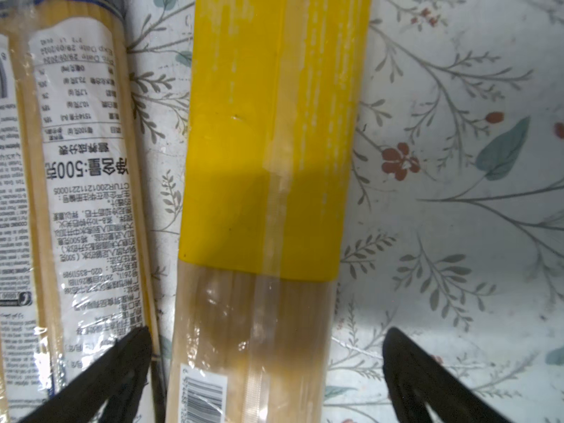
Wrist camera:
Compute the norm of the vector from point (484, 245) to point (30, 267). (in cm)
Answer: approx. 23.1 centimetres
Please tell me the depth of point (342, 212) as seen from the camera. (in cm)
Answer: approx. 11.0 centimetres
Is distance camera to point (484, 245) smaller than 30 centimetres? (yes/no)
Answer: yes
Please report the distance between the lens and point (30, 267). (in cm)
Answer: approx. 11.1 centimetres
Report the depth value at point (479, 185). (in cm)
Answer: approx. 12.8 centimetres
How far is point (444, 106) from where the picture was taken? (in cm)
Answer: approx. 12.6 centimetres
Is point (529, 288) in excess of 20 centimetres from the lens? (yes/no)
Answer: no
How far back from the lens is point (110, 257)? (in cm)
Answer: approx. 11.4 centimetres
